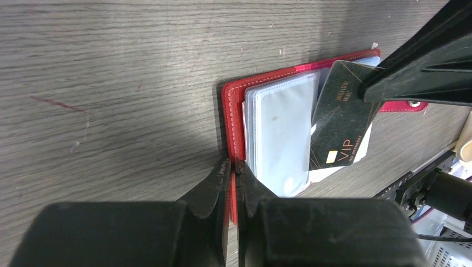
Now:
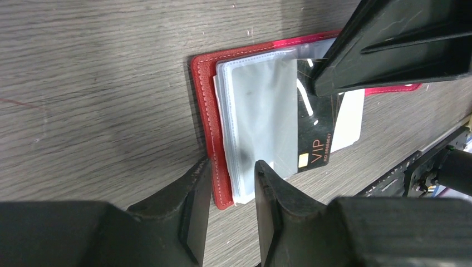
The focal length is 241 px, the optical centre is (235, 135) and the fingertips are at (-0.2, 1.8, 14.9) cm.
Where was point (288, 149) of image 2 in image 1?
[302, 163]
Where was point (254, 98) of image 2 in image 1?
[278, 122]
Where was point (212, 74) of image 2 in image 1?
[242, 100]
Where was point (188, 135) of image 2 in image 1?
[214, 146]
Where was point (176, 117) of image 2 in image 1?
[206, 128]
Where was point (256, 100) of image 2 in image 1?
[281, 125]
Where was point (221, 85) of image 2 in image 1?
[249, 112]
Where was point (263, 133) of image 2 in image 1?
[284, 154]
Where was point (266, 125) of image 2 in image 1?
[288, 148]
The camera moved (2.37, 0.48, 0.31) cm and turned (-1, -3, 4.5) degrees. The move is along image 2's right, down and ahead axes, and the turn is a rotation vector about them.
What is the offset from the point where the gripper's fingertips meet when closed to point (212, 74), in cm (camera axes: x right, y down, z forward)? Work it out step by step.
In image 1: (242, 100)
Lens distortion: small
Without the rotation = (242, 100) rotated by (1, 3, -4.5) degrees = (252, 95)
Parallax in x = 252 - 212 = 40 px
Pixels from centre = 252 - 235 = 17 px
Depth = (focal length · move right - pixels from centre · move ahead) / parallax = (241 · 2.37 - 17 · 0.31) / 40 = (571.17 - 5.27) / 40 = 565.9 / 40 = 14.1 cm
Right of the camera = (x - centre x) · depth / focal length = (212 - 235) · 14.1 / 241 = -1.3 cm
Down from the camera = (y - centre y) · depth / focal length = (74 - 135) · 14.1 / 241 = -3.6 cm
From the fingertips = (right, down, depth) - fingertips = (-1.3, -3.6, 14.1) - (-0.2, 1.8, 14.9) = (-1.1, -5.4, -0.8) cm
Between the fingers? no
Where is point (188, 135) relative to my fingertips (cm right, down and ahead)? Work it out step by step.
In image 1: (214, 146)
Lens distortion: small
Without the rotation = (214, 146) rotated by (1, 3, -4.5) degrees = (227, 143)
Parallax in x = 227 - 188 = 39 px
Pixels from centre = 227 - 235 = -8 px
Depth = (focal length · move right - pixels from centre · move ahead) / parallax = (241 · 2.37 - (-8) · 0.31) / 39 = (571.17 - (-2.48)) / 39 = 573.65 / 39 = 14.7 cm
Right of the camera = (x - centre x) · depth / focal length = (188 - 235) · 14.7 / 241 = -2.9 cm
Down from the camera = (y - centre y) · depth / focal length = (135 - 135) · 14.7 / 241 = 0.0 cm
From the fingertips = (right, down, depth) - fingertips = (-2.9, 0.0, 14.7) - (-0.2, 1.8, 14.9) = (-2.7, -1.8, -0.2) cm
Between the fingers? maybe
